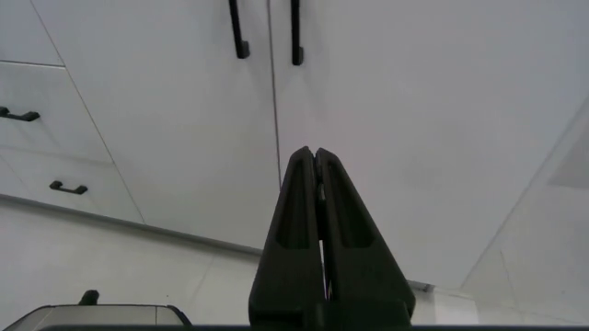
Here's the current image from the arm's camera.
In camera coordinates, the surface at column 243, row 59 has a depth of 42 cm.
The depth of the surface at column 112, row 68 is 50 cm.
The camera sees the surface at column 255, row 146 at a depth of 52 cm.
